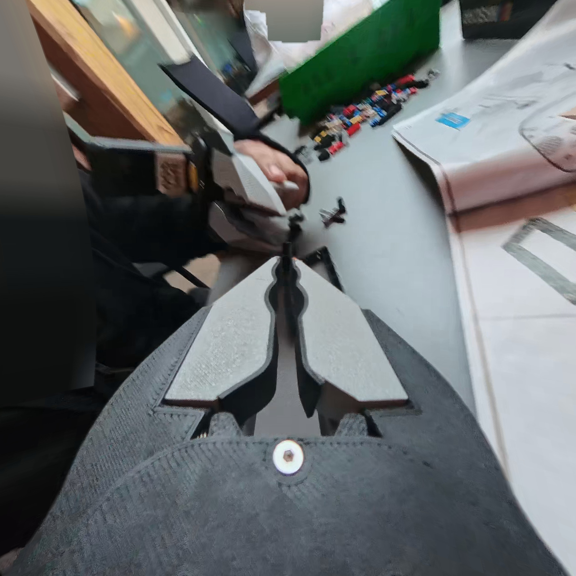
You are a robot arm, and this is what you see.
Prompt: So how far away from us is the desk @ (393, 228) in this picture? No need to be exact. Reply in plain English.
Response: The camera's distance to the desk @ (393, 228) comes out to 24 centimeters.

Prompt: How far is it from the desk @ (393, 228) over to the spot at pixel (469, 84)? No need to be exact. Reply in plain English.
Response: The direct distance between the desk @ (393, 228) and the spot at pixel (469, 84) works out to 25 centimeters.

Prompt: Compute the norm of the vector from the spot at pixel (187, 396) to the spot at pixel (513, 334). No need to be exact. Reply in plain English.
Response: The segment joining the spot at pixel (187, 396) and the spot at pixel (513, 334) has a length of 17 centimeters.

